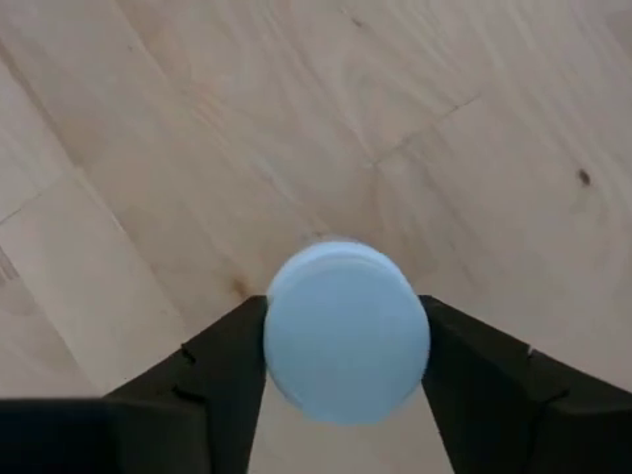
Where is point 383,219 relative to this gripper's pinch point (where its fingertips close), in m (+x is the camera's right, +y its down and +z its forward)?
(0.019, -0.026, 0.049)

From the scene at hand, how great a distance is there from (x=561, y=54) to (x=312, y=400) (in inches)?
5.73

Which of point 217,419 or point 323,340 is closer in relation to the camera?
point 217,419

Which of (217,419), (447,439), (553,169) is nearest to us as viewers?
(217,419)

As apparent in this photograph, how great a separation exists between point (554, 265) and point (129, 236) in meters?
0.16

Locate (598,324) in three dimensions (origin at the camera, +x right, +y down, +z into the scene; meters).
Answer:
(0.102, 0.032, 0.157)

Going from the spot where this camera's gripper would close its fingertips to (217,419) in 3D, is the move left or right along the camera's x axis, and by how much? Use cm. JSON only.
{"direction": "left", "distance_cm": 2.0}

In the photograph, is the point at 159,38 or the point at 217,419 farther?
the point at 159,38

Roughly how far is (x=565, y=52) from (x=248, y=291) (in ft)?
0.47

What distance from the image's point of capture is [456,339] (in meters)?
0.08

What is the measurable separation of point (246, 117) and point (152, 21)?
2.03 inches

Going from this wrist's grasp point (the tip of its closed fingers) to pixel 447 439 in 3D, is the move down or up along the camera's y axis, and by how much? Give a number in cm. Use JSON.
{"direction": "down", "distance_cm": 2.2}

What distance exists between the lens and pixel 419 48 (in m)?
0.15

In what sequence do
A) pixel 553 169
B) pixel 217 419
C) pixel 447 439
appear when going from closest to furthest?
pixel 217 419 → pixel 447 439 → pixel 553 169

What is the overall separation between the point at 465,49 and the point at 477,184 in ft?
0.16

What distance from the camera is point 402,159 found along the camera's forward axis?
0.16m

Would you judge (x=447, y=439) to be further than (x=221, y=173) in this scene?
No

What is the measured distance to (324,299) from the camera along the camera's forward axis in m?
0.09

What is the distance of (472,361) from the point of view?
75 mm

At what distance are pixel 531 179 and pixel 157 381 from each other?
0.14 meters

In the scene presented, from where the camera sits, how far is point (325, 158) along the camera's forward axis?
0.16 m

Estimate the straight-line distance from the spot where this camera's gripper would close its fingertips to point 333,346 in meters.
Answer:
0.02

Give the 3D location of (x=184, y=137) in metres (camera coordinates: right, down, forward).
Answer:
(-0.050, -0.038, 0.159)

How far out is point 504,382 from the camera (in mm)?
66

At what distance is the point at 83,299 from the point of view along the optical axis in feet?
0.54

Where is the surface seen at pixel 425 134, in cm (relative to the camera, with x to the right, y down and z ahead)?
(3.9, -3.7, 15.6)

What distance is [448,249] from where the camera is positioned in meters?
0.16
